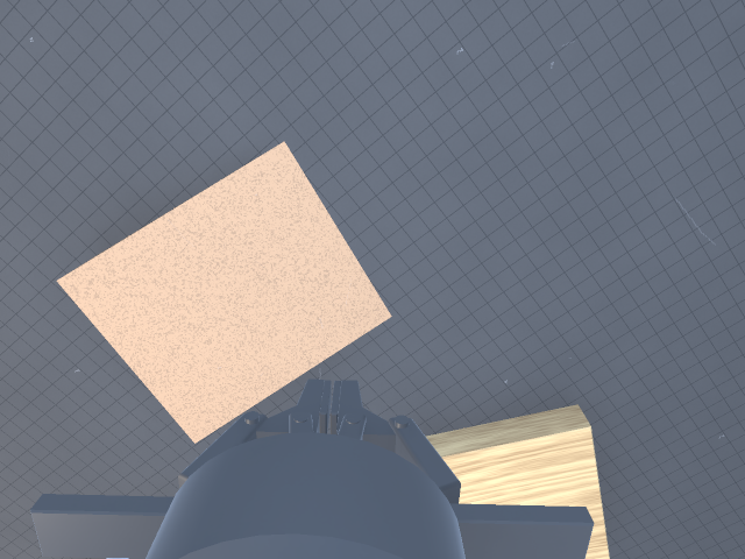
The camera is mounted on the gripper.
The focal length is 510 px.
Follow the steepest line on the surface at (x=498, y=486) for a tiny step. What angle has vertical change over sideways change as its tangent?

0 degrees

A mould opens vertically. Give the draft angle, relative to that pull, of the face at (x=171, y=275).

74 degrees

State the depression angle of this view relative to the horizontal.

68 degrees

